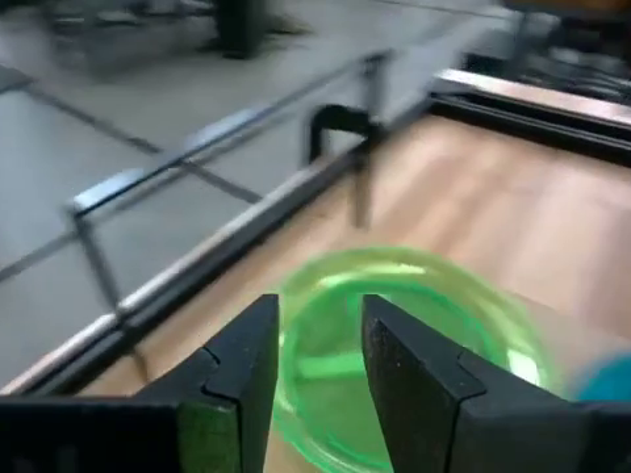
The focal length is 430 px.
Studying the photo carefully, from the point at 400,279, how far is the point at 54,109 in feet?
9.614

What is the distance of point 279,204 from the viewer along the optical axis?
409 mm

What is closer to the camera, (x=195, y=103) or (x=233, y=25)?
(x=195, y=103)

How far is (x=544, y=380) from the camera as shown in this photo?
0.231 meters

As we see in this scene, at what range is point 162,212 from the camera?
1.785 m

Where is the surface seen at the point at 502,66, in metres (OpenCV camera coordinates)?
(0.629, -0.575, 1.480)

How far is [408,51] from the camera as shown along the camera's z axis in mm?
3339

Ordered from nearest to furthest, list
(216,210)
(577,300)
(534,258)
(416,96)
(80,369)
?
(80,369)
(577,300)
(534,258)
(416,96)
(216,210)

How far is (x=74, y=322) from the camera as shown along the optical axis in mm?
1336

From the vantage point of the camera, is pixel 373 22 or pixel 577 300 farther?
pixel 373 22

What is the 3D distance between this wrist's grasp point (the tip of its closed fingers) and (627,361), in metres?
0.209

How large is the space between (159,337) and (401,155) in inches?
13.56

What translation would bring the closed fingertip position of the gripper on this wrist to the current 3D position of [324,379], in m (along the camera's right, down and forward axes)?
(0.002, 0.058, 0.124)

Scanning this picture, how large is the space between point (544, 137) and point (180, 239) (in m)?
1.386

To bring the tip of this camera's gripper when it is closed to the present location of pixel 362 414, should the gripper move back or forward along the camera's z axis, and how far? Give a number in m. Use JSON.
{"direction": "forward", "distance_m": 0.109}

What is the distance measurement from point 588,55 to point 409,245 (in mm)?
2535

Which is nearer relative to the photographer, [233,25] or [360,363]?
[360,363]

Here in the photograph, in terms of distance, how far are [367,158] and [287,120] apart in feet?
6.904

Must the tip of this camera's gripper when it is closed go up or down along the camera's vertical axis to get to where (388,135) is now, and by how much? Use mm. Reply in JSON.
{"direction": "up", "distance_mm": 143}

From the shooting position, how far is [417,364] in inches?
2.86

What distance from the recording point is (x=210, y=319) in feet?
1.047

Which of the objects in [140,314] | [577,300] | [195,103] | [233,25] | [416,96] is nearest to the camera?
[140,314]

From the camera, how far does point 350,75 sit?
118.42 inches

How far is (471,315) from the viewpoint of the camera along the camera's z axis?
270mm

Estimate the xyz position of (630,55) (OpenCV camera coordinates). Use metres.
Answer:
(1.583, -0.912, 2.250)

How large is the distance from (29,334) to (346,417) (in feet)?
4.736

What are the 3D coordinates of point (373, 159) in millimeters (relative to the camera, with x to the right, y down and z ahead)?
(67, -89, 503)
